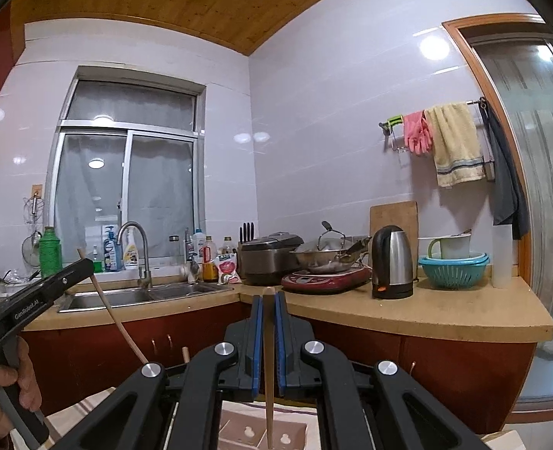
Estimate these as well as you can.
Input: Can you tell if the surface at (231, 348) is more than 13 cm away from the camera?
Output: no
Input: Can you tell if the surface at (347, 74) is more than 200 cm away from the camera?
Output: no
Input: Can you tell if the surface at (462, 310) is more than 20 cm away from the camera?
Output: yes
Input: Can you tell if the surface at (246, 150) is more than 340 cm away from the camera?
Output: no
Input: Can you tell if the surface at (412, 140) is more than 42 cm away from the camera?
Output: yes
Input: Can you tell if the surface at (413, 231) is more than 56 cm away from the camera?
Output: yes
